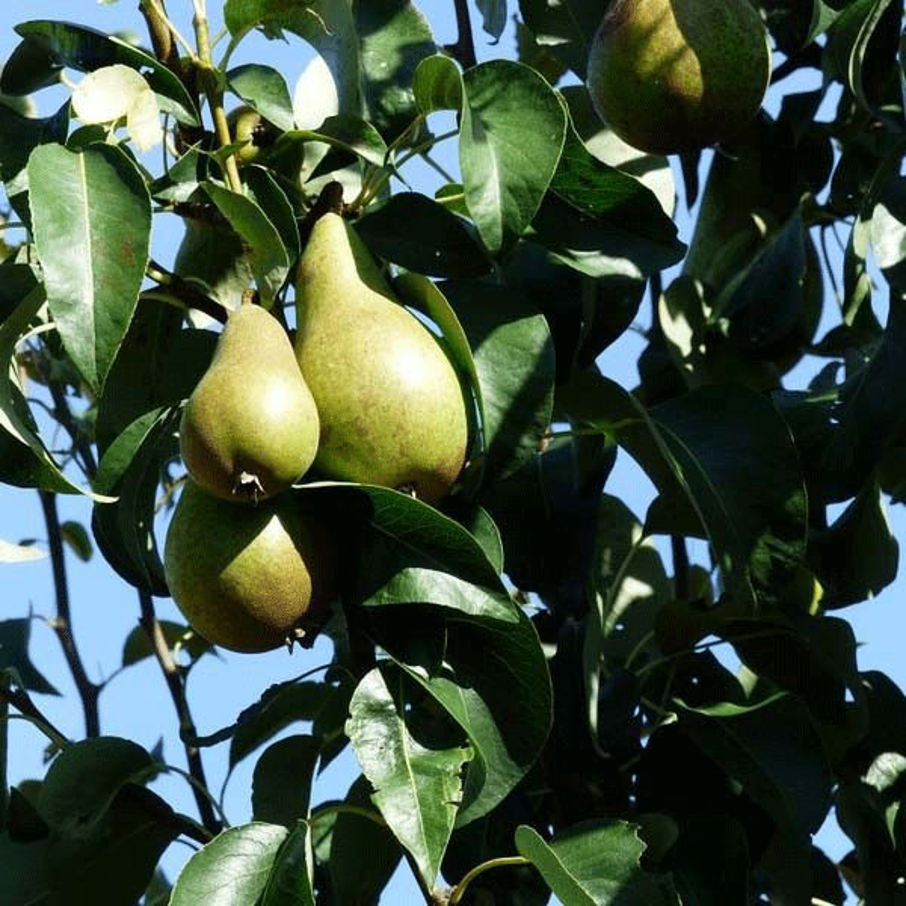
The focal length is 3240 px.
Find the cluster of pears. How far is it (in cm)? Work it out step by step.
Location: (296, 428)
Opposite edges: (209, 639), (384, 280)
Size in pixels = √((384 - 209)² + (639 - 280)²) = 399 px
Physical size ≈ 13.6 cm
Distance = focal length · physical size / size in pixels = 3240 · 13.6 / 399 = 110.4 cm
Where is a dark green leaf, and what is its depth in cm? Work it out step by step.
Location: (89, 248)
Opposite edges: (83, 151), (98, 390)
Size in pixels = √((98 - 83)² + (390 - 151)²) = 239 px
Physical size ≈ 8.0 cm
Distance = focal length · physical size / size in pixels = 3240 · 8.0 / 239 = 108.5 cm
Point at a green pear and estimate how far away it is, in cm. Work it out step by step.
Location: (373, 373)
Opposite edges: (316, 222), (428, 500)
Size in pixels = √((428 - 316)² + (500 - 222)²) = 300 px
Physical size ≈ 10.2 cm
Distance = focal length · physical size / size in pixels = 3240 · 10.2 / 300 = 110.2 cm
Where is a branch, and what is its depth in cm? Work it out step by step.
Location: (65, 613)
Opposite edges: (41, 489), (92, 734)
Size in pixels = √((92 - 41)² + (734 - 489)²) = 250 px
Physical size ≈ 11.5 cm
Distance = focal length · physical size / size in pixels = 3240 · 11.5 / 250 = 149.0 cm
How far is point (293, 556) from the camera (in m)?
1.11
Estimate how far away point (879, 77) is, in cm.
139.8
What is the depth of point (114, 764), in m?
1.26
